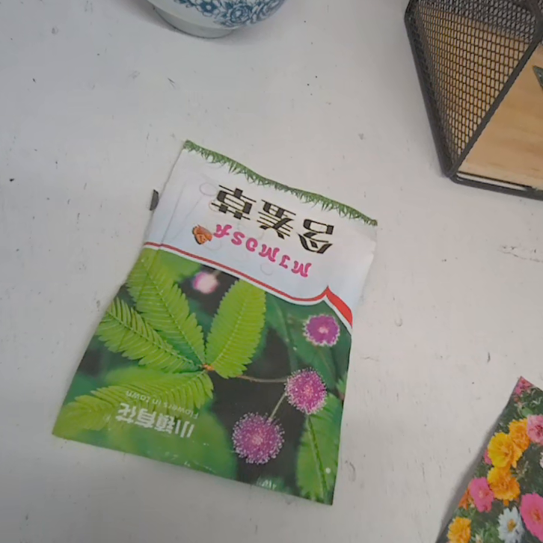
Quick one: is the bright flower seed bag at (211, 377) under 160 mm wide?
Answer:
Yes.
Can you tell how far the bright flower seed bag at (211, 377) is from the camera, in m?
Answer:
Around 0.206 m.
